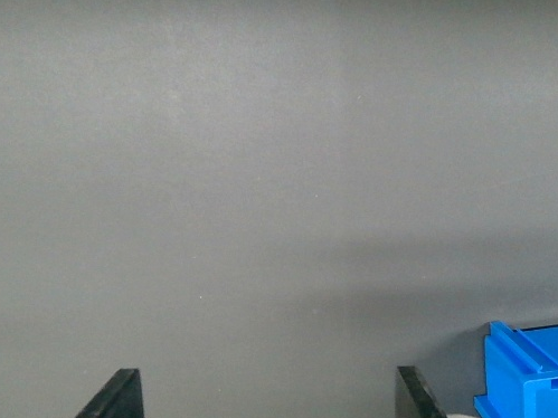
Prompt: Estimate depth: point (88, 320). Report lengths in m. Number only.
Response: 0.612

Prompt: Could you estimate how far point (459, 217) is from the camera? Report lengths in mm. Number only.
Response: 568

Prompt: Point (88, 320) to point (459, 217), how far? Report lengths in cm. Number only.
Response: 53.0

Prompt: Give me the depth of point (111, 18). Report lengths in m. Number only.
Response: 0.547

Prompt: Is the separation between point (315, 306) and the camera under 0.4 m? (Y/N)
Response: N

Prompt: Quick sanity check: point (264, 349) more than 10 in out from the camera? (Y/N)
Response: Y

